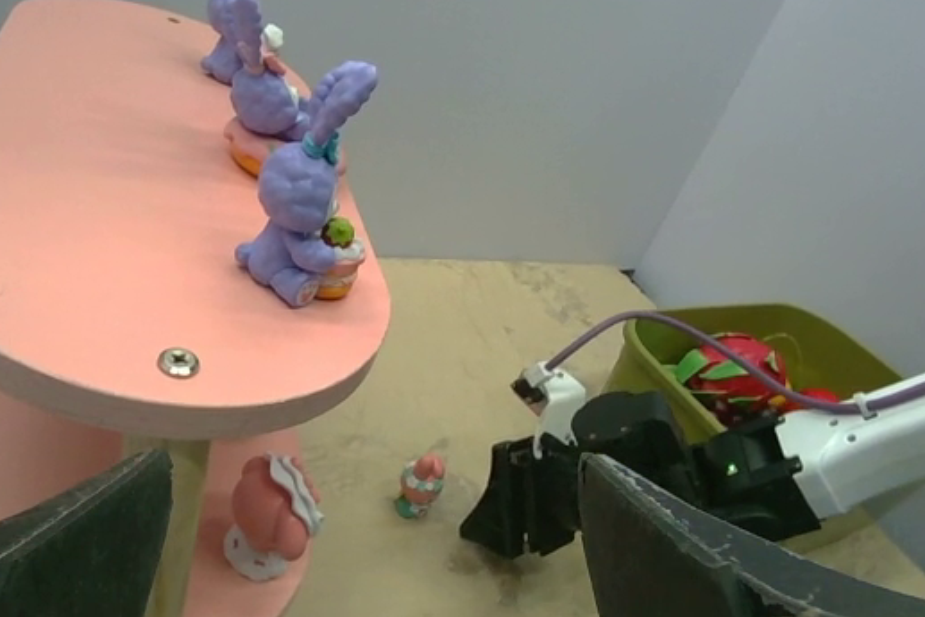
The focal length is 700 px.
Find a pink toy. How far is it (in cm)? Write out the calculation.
Position in the image: (278, 515)
Opposite edges: (233, 512), (320, 526)
Apparent span = √((320 − 233)² + (526 − 512)²) = 88 px
True span ≈ 4.3 cm
Distance from the camera = focal length × true span / apparent span = 700 × 4.3 / 88 = 34.2 cm
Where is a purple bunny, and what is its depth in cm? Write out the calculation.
Position in the image: (288, 256)
Opposite edges: (285, 300), (358, 63)
Apparent span = √((358 − 285)² + (300 − 63)²) = 248 px
True span ≈ 8.9 cm
Distance from the camera = focal length × true span / apparent span = 700 × 8.9 / 248 = 25.1 cm
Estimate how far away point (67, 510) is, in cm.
10.6
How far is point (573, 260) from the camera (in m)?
1.211
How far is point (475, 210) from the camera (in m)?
1.058
